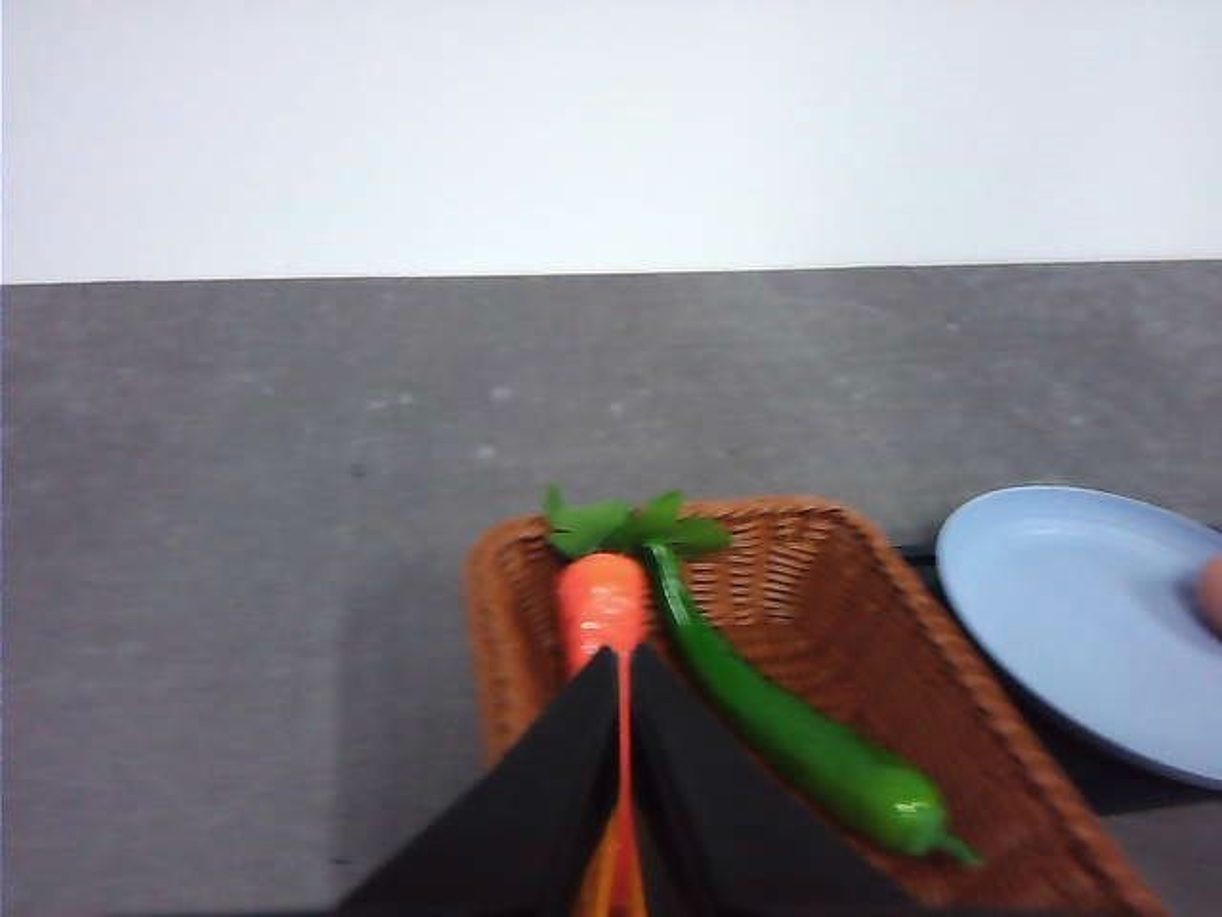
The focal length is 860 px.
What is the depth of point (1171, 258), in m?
0.945
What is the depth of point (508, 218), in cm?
75.5
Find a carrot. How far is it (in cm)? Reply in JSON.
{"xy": [604, 587], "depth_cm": 36.1}
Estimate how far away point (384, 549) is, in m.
0.474
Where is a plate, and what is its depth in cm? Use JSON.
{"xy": [1066, 581], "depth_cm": 48.4}
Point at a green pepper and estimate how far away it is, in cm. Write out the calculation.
Position in the image: (850, 774)
Opposite edges: (655, 597), (937, 849)
Size in pixels = √((937 - 655)² + (849 - 597)²) = 378 px
Actual size ≈ 14.7 cm
Distance = focal length × actual size / size in pixels = 860 × 14.7 / 378 = 33.4 cm
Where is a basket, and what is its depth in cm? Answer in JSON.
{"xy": [812, 593], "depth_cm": 42.8}
